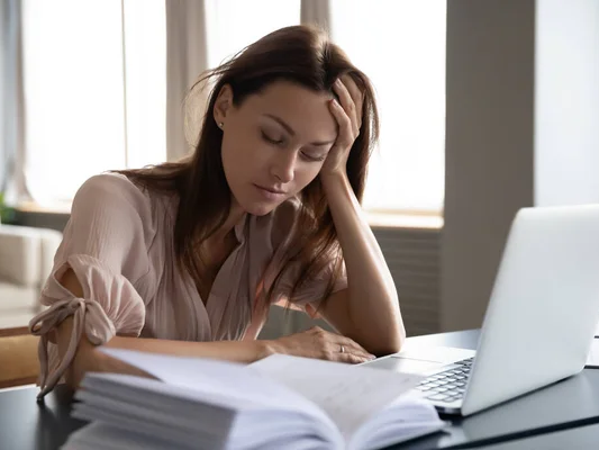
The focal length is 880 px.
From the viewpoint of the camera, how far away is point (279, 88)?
60.5 inches

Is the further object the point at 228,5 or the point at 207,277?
the point at 228,5

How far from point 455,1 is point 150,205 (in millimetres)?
1768

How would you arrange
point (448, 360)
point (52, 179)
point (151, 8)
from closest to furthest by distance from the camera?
point (448, 360) → point (151, 8) → point (52, 179)

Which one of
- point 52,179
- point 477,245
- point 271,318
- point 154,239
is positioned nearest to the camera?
point 154,239

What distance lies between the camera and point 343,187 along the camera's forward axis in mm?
1784

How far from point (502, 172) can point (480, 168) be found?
3.9 inches

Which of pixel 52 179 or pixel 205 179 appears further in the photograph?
pixel 52 179

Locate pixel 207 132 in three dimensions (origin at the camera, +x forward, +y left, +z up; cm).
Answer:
(171, 18, 18)

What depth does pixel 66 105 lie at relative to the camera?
6255mm

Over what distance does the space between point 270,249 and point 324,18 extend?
2.24 metres

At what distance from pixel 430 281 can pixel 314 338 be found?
2.10m

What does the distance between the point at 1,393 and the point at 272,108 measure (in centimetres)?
66

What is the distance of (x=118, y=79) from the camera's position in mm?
5789

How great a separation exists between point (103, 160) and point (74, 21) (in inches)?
42.4

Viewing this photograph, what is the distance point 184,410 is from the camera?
2.42 feet

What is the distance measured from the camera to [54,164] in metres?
6.32

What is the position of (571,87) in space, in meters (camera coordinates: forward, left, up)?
(2.89, -0.89, 0.45)

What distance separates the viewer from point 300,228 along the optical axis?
186 centimetres

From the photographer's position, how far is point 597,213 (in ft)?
3.63

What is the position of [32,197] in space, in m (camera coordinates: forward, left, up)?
(6.47, 1.98, 0.20)

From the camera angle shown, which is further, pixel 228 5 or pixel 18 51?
pixel 18 51

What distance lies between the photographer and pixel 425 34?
360cm
